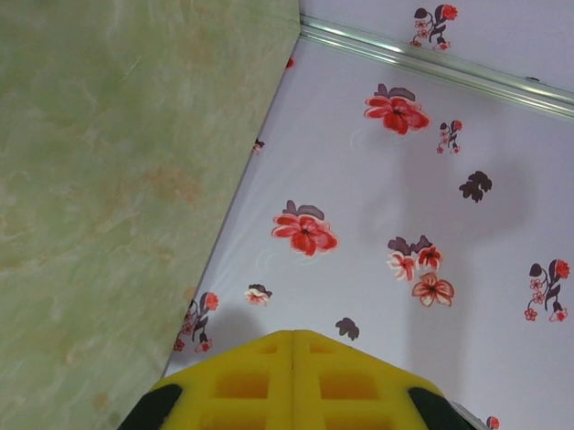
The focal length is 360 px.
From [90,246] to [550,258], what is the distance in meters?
0.693

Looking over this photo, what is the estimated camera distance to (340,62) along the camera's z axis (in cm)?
67.7

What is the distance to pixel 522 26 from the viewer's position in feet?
1.697

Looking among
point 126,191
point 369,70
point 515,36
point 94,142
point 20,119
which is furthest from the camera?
point 369,70

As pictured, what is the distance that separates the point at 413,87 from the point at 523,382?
1.784 ft

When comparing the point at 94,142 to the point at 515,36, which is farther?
the point at 515,36

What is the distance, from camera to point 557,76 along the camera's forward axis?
1.916ft

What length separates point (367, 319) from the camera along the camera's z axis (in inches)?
24.31

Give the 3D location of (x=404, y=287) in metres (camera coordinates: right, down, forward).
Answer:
(0.204, 0.125, 0.620)

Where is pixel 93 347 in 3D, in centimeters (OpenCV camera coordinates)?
(-18.5, 12.7, 34.1)

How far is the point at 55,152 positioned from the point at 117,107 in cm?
5.8

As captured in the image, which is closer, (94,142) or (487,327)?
(94,142)

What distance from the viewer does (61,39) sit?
0.194 metres

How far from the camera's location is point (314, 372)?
0.215 feet

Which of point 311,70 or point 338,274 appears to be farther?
point 311,70

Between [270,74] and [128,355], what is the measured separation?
44.6cm

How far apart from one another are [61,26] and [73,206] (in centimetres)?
11.5

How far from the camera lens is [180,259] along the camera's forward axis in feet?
1.577

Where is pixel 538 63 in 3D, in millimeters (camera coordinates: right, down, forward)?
(407, -245, 573)

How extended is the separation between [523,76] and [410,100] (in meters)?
0.188

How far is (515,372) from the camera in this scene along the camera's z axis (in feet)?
1.943

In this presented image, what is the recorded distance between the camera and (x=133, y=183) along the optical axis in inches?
12.19

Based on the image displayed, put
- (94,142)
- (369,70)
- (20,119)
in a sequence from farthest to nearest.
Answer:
1. (369,70)
2. (94,142)
3. (20,119)
